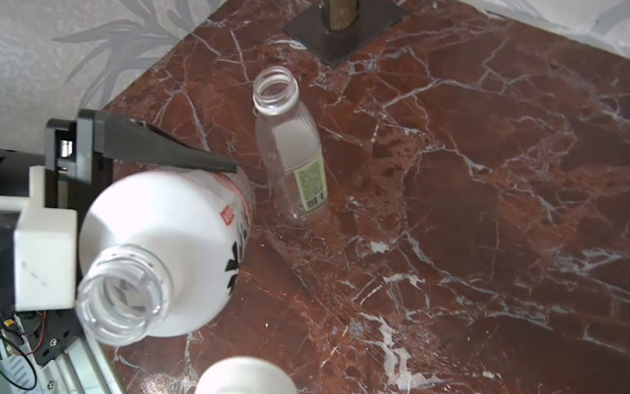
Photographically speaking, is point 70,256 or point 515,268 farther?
point 515,268

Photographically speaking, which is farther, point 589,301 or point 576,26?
point 576,26

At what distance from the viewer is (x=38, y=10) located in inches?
22.10

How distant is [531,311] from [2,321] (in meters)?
0.67

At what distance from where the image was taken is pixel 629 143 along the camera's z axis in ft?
1.60

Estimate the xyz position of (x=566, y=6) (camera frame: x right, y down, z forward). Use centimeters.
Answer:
(32.5, -23.3, 59.5)

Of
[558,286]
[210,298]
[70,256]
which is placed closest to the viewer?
[70,256]

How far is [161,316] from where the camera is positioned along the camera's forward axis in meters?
0.12

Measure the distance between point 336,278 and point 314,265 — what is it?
3.1cm

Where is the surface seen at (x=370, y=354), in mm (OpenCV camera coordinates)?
(54, 156, 397)

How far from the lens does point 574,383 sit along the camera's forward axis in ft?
1.23

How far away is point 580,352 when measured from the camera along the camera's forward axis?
1.266ft

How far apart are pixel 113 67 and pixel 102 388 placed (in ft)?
1.89

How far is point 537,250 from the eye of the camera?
43.8cm

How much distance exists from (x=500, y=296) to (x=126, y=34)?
73.8 centimetres

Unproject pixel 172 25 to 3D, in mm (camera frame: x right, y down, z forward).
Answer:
(-302, -333, 752)

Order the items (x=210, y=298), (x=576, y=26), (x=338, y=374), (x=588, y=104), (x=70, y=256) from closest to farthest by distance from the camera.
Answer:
(x=70, y=256), (x=210, y=298), (x=338, y=374), (x=588, y=104), (x=576, y=26)

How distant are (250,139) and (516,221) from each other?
351 millimetres

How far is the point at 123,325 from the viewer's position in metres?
0.11

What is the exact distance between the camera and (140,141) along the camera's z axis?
0.605 feet

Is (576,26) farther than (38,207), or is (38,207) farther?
(576,26)

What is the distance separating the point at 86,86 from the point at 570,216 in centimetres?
78.8

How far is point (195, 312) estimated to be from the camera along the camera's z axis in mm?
150
